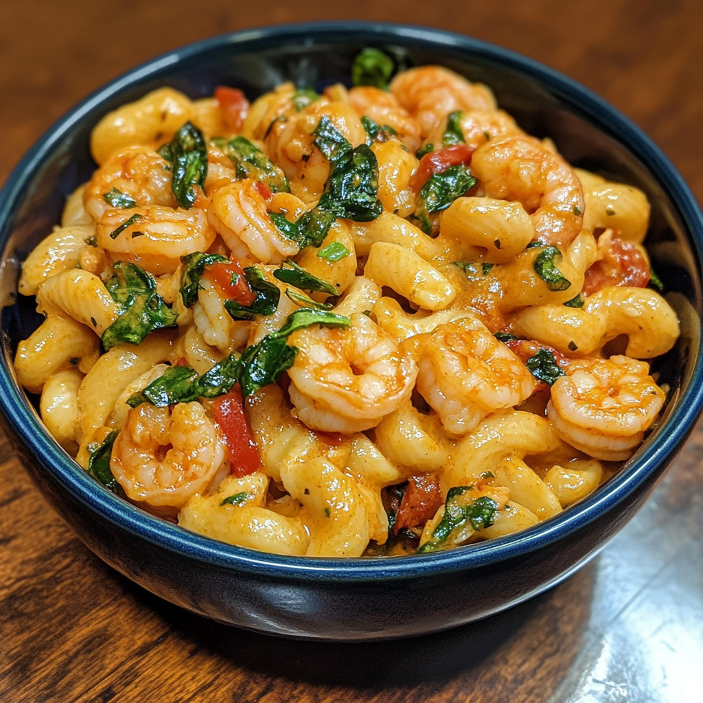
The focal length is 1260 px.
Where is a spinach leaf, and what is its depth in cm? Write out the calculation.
Pixel: (279, 350)
Endpoints: (240, 384), (330, 312)
Size in pixels = √((330 - 240)² + (384 - 312)²) = 115 px
True size ≈ 2.7 cm
Depth = focal length × true size / size in pixels = 1260 × 2.7 / 115 = 29.6 cm
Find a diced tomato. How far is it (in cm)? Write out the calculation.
Pixel: (236, 432)
Endpoints: (226, 394), (248, 473)
Size in pixels = √((248 - 226)² + (473 - 394)²) = 82 px
True size ≈ 1.9 cm
Depth = focal length × true size / size in pixels = 1260 × 1.9 / 82 = 29.2 cm
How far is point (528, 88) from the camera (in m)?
0.401
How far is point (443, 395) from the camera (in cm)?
29.8
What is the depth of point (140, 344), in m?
0.315
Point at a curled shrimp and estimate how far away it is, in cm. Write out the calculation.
Pixel: (349, 376)
Endpoints: (291, 386), (415, 364)
Size in pixels = √((415 - 291)² + (386 - 364)²) = 126 px
True size ≈ 2.9 cm
Depth = focal length × true size / size in pixels = 1260 × 2.9 / 126 = 29.0 cm
